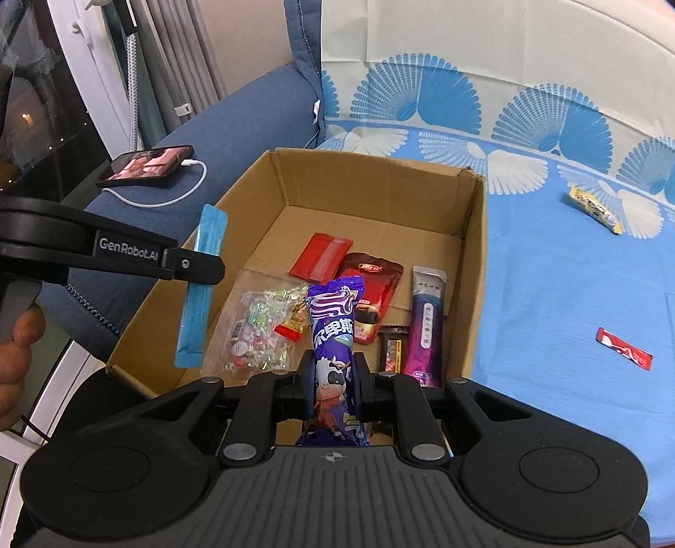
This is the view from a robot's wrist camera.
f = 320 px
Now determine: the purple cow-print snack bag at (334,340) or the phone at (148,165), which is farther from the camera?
The phone is the more distant one.
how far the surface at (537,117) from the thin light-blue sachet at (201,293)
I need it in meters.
Best guess: 0.649 meters.
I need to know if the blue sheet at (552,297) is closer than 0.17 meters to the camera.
no
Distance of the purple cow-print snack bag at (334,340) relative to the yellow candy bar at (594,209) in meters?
Around 0.541 meters, point to point.
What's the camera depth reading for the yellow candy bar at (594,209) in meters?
About 0.412 meters from the camera.
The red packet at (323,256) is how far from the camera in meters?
It's about 0.397 meters away.
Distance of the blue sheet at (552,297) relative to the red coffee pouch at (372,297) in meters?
Around 0.247 meters.
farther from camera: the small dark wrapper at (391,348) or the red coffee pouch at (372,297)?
The red coffee pouch, by depth.
